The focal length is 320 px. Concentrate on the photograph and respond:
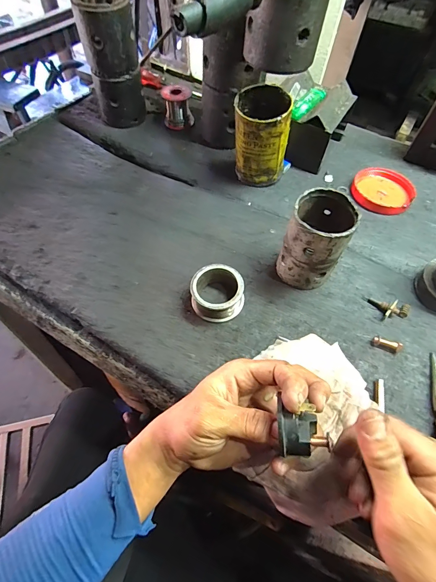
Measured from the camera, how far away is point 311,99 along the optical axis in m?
0.481

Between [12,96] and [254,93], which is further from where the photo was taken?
[12,96]

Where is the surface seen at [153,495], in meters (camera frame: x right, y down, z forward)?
(-0.058, 0.184, 0.287)

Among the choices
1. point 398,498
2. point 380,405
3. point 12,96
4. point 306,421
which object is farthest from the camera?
point 12,96

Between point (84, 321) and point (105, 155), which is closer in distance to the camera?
point (84, 321)

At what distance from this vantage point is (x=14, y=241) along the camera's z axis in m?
0.442

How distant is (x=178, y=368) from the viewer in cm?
34.4

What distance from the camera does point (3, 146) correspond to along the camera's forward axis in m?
0.531

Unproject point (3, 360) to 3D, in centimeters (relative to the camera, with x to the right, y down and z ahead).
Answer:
(-80.5, 26.2, 119.6)

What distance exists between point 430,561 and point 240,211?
0.409 meters

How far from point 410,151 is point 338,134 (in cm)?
12.0

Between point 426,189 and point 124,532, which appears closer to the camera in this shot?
point 124,532

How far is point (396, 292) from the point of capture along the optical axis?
406mm

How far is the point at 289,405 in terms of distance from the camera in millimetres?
227

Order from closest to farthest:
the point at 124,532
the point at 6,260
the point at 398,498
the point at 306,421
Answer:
the point at 398,498, the point at 306,421, the point at 124,532, the point at 6,260

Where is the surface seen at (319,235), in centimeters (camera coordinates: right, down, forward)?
(10.0, -5.5, 31.4)

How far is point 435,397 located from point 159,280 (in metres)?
0.333

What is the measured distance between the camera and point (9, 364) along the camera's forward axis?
46.88 inches

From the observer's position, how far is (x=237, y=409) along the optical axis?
0.252m

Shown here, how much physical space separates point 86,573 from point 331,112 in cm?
60.7

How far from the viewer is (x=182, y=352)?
0.357m

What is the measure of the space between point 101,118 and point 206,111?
21.1cm

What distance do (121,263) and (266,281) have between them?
0.193 m
